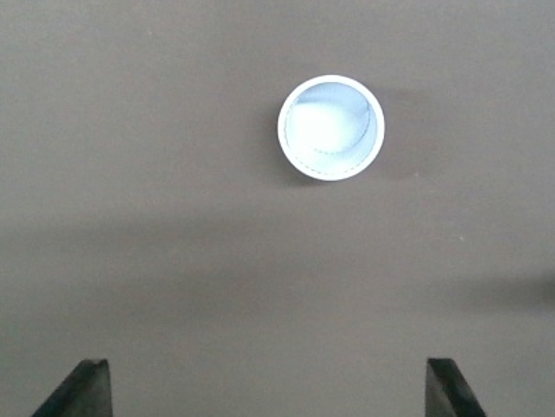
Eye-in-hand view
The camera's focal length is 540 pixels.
how far is the blue cup at (330, 125) from point (551, 375) in real life
387 mm
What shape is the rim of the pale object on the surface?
Round, like a circle.
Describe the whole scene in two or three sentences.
A small white or pale blue cup-like object sits on a plain grey-brown surface, seen from above. Soft shadows fall across the surface. Two dark gripper fingers show at the bottom edge of the view.
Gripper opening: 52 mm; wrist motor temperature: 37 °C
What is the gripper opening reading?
The gripper opening reading is 52 mm.
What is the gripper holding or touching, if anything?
Nothing that can be seen.
